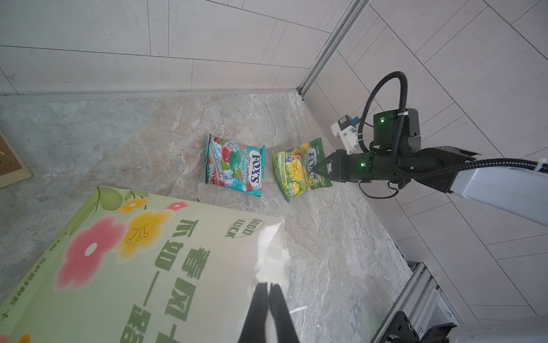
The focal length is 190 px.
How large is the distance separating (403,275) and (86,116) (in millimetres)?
895

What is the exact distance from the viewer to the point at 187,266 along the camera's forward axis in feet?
0.453

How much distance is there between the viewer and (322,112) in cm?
80.9

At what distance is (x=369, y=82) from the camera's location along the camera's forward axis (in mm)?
648

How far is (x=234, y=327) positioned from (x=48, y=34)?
0.528 metres

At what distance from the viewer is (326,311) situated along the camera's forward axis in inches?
16.69

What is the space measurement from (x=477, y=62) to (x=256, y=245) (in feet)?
2.253

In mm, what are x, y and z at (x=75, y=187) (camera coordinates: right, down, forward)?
(-321, 9, 323)

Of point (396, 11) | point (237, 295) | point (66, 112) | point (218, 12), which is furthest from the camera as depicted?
point (396, 11)

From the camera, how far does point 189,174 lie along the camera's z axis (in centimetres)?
42.1

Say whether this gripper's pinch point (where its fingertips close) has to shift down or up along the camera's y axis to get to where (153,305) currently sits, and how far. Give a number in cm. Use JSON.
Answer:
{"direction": "down", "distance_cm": 2.7}

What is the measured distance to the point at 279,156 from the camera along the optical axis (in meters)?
0.537

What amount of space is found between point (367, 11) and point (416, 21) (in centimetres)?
15.3

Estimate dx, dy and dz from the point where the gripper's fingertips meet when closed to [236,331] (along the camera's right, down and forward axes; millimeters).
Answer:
(-16, 31, 18)

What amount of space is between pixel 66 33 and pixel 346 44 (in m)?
0.751

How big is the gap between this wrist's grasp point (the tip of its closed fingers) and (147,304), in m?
0.090

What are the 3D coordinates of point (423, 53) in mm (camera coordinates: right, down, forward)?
(438, -332, 528)

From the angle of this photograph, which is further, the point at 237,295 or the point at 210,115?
the point at 210,115

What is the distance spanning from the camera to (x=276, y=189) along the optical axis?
508 mm

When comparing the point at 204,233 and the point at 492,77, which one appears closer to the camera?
the point at 204,233

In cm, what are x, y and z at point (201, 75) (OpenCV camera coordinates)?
(-18.0, -28.2, 54.0)

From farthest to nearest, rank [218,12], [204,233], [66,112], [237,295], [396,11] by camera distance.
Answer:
[396,11] → [218,12] → [66,112] → [204,233] → [237,295]

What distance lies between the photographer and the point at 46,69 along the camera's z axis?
36.8 cm

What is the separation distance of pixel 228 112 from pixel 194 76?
127 mm

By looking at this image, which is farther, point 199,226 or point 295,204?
point 295,204

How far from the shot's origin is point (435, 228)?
597mm

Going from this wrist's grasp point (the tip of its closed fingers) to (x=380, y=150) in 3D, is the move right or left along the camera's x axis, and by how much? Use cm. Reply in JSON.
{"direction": "right", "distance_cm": 24.4}
